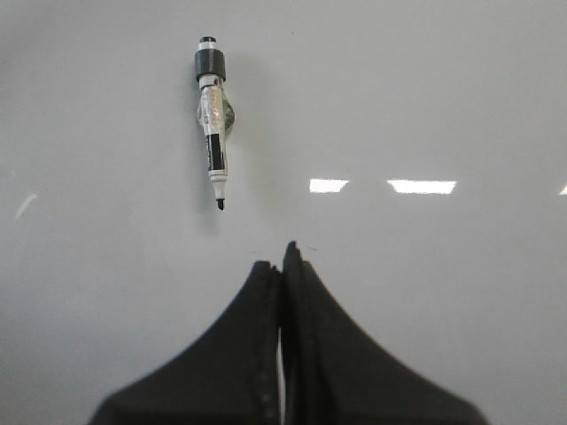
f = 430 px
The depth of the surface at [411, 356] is 352 mm.
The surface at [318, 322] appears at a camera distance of 87 mm.
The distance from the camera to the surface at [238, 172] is 367 mm.
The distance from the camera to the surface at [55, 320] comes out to 356 mm.
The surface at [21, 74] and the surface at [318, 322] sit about 388 mm from each other.
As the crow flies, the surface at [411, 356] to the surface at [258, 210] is 171 mm.
